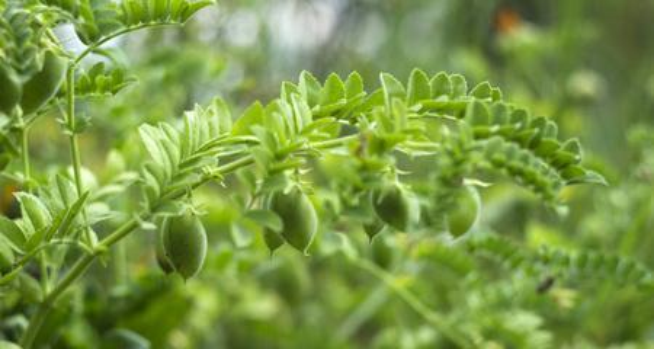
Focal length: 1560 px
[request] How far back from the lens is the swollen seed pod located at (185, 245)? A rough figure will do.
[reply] Approximately 55 cm.
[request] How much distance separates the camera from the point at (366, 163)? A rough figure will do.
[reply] 54 cm or so.
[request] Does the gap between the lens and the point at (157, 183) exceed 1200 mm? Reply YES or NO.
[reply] NO
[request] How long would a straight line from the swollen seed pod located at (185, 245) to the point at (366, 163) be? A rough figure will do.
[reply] It comes to 7 cm.
